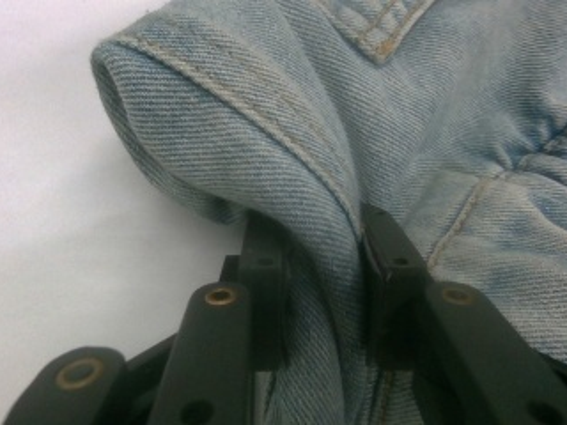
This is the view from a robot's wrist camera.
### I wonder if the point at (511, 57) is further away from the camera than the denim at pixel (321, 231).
yes

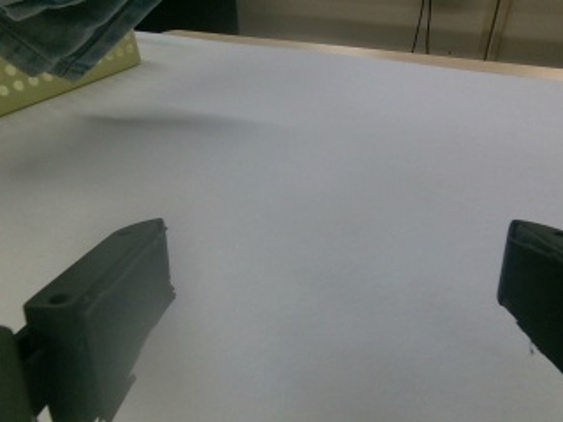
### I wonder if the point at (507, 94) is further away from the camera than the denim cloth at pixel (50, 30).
yes

